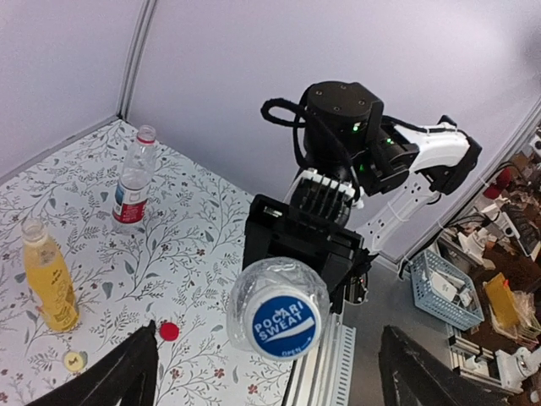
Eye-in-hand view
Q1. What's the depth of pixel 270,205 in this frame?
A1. 24.0 centimetres

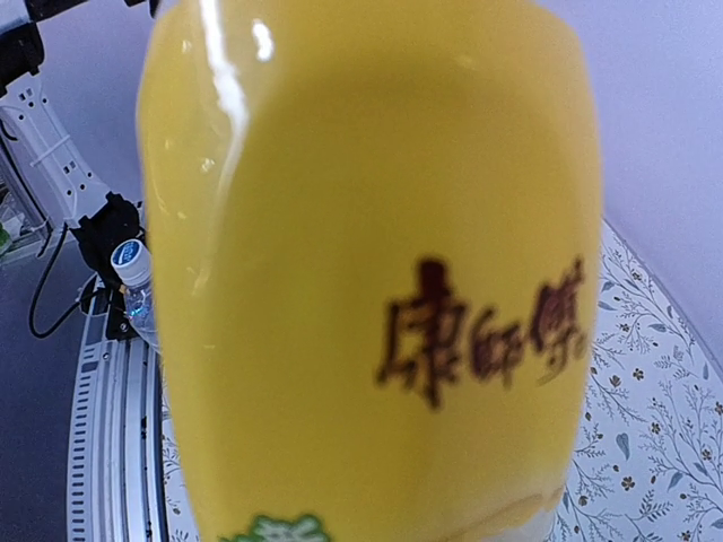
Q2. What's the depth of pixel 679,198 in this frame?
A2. 42.4 centimetres

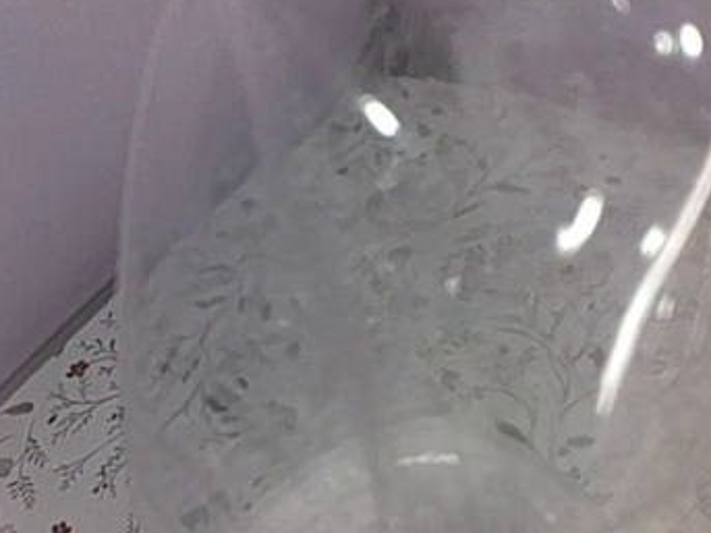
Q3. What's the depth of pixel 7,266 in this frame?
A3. 52.7 centimetres

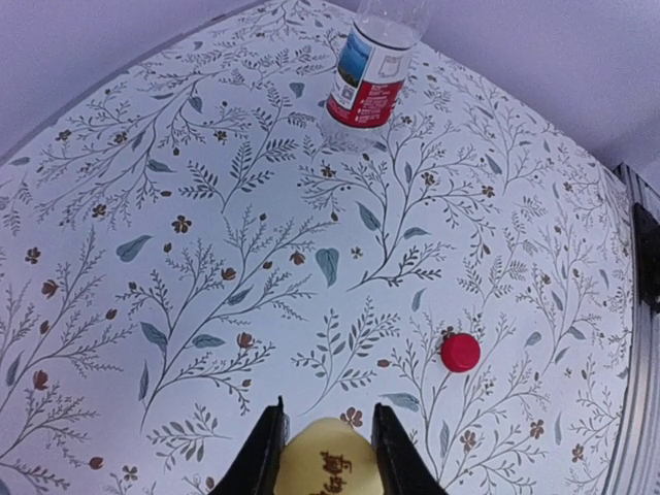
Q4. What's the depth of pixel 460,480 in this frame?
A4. 21.0 centimetres

